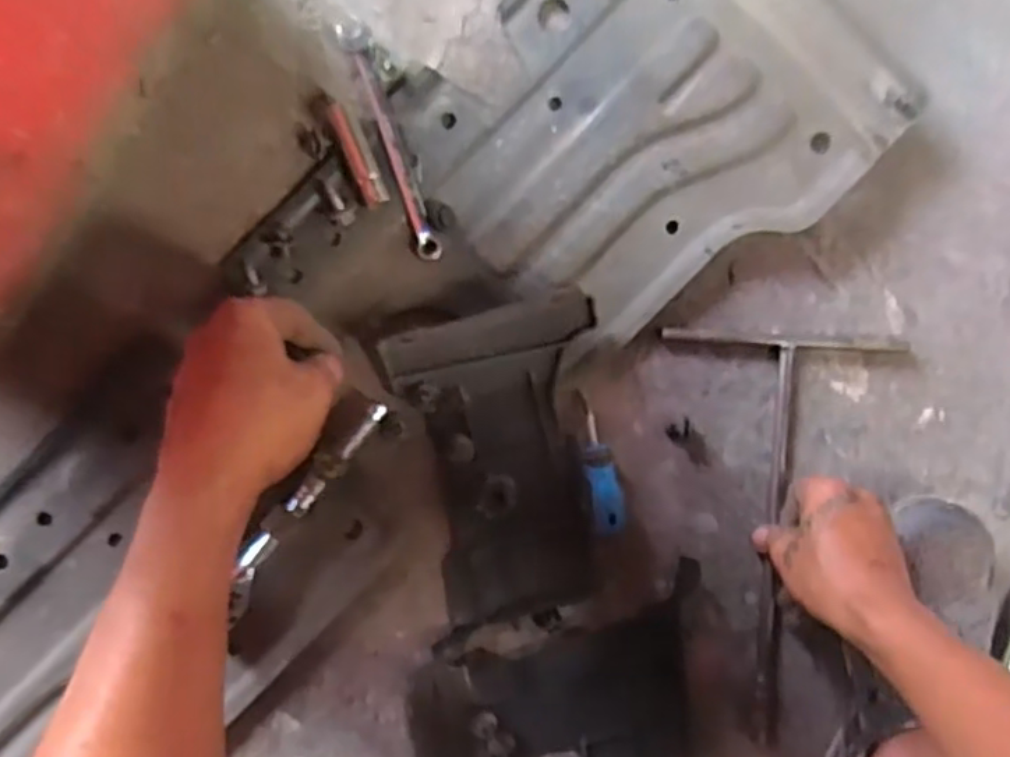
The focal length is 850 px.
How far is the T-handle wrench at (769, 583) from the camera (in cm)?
61.6
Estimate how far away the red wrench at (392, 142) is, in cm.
56.1
